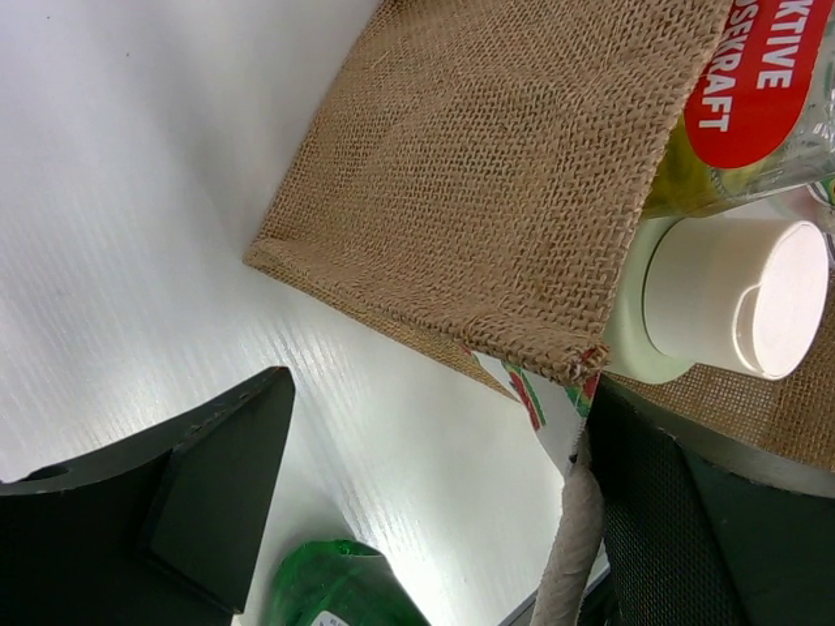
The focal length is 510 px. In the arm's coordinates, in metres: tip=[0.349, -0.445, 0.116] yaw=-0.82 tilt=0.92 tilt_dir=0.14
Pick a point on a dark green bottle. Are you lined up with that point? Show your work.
Dark green bottle: pixel (332, 583)
Going straight down, the gripper lands at: (303, 330)
Gap right in the image ≈ -0.003 m
Gap up in the image ≈ -0.107 m
Image right, in the arm's axes = (cos(yaw), sin(yaw)) = (cos(-0.82), sin(-0.82)) = (0.682, -0.731)
Image up, in the arm's axes = (-sin(yaw), cos(yaw)) = (0.731, 0.682)
Move = gap right × image right + gap up × image up = -0.003 × (0.682, -0.731) + (-0.107) × (0.731, 0.682) = (-0.080, -0.071) m
Target = tip + move = (0.349, -0.445) + (-0.080, -0.071) = (0.269, -0.516) m
Distance to move = √((-0.080)² + (-0.071)²) = 0.107 m
Lined up (within 0.02 m)? 0.107 ≥ 0.02, so no
